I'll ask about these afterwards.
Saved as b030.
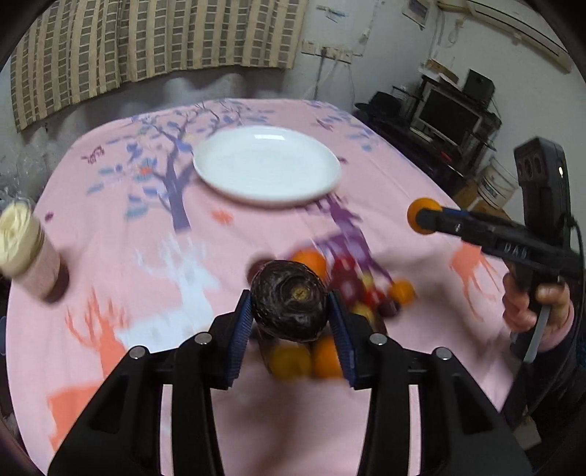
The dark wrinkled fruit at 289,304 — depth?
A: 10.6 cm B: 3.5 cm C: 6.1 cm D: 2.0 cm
A
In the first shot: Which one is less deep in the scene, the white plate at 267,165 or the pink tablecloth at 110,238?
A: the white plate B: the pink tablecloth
B
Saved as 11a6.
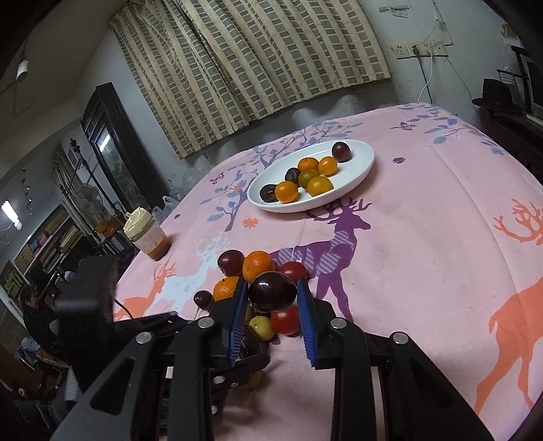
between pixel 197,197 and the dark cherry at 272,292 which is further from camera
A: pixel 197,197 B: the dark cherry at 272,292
A
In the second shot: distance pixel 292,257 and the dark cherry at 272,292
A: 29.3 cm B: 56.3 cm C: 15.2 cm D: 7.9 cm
C
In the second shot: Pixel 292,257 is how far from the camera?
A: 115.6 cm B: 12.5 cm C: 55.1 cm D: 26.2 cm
D
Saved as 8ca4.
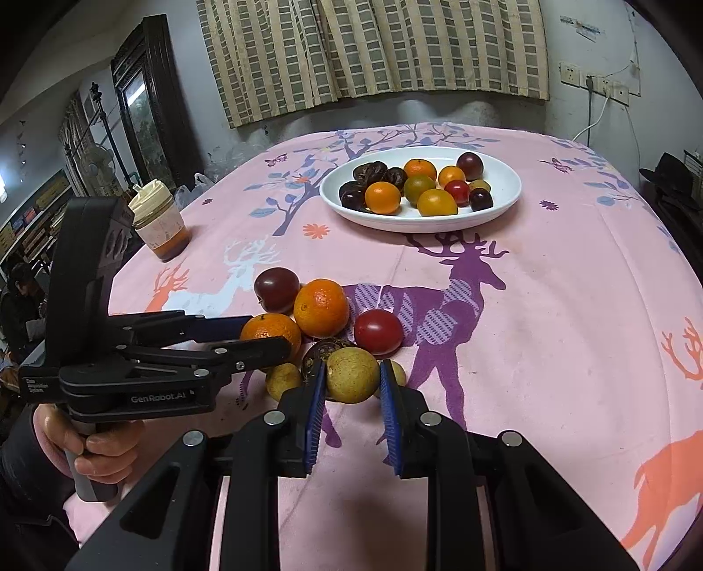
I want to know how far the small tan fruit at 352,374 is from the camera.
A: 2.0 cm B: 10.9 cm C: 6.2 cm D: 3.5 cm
B
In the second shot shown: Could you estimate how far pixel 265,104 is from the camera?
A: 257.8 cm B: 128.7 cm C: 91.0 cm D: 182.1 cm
C
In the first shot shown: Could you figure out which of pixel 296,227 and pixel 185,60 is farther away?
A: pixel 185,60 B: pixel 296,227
A
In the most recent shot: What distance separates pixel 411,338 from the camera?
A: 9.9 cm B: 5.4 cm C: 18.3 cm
C
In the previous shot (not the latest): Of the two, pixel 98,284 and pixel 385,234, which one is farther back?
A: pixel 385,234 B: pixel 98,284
A
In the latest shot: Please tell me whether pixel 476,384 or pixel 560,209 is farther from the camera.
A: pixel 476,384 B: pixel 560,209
B
